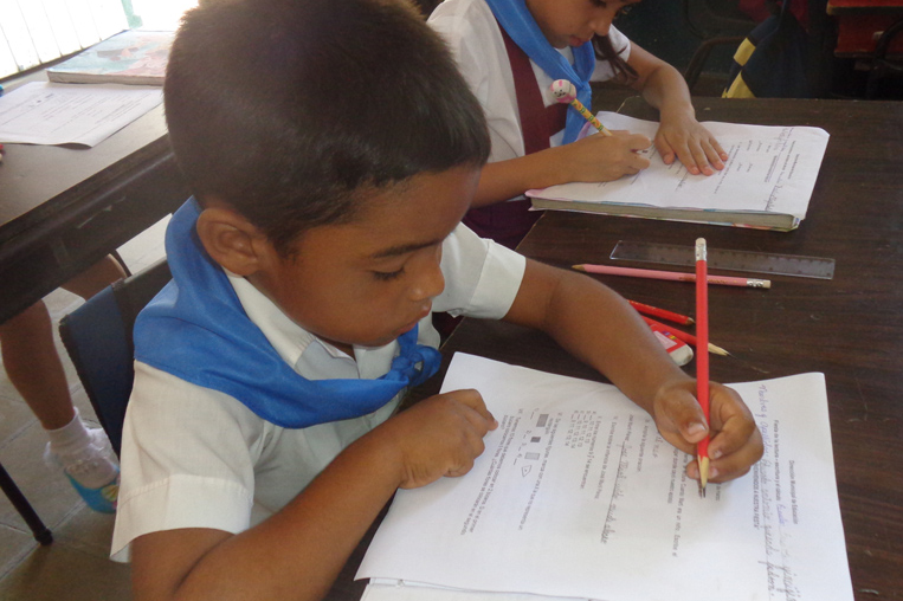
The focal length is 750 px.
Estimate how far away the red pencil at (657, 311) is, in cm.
85.9
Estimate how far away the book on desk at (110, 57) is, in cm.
167.5
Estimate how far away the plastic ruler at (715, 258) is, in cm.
93.8
